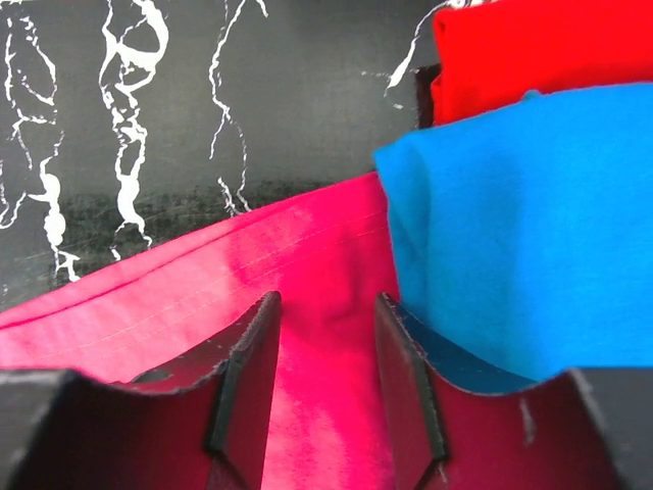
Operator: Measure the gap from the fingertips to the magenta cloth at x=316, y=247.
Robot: 2.0 centimetres.
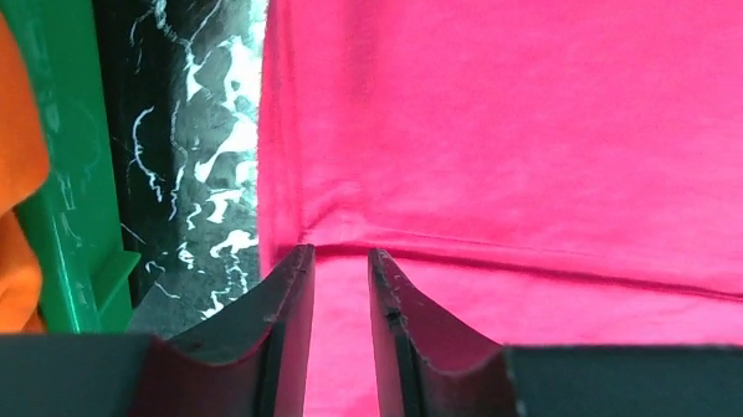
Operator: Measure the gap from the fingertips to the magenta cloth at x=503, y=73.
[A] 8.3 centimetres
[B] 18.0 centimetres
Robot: A
